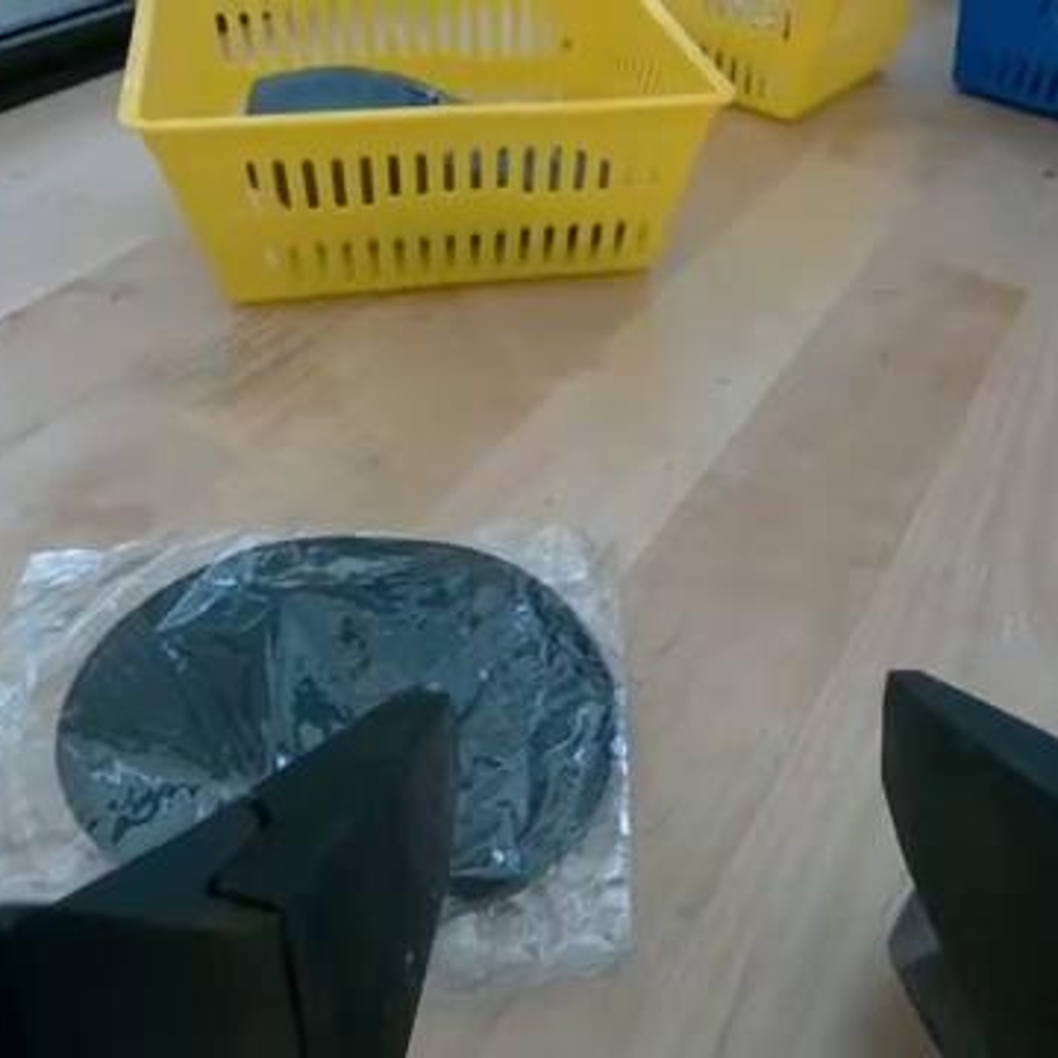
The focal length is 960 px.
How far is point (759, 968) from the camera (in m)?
0.15
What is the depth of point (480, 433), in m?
0.24
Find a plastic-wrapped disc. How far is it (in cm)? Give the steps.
Position in the image: (321, 621)
Opposite edges: (77, 676), (613, 741)
Apparent size = √((613 - 77)² + (741 - 676)²) = 540 px
Actual size ≈ 10.1 cm
Depth = focal length · actual size / apparent size = 960 · 10.1 / 540 = 18.0 cm
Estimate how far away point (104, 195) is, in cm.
31.6
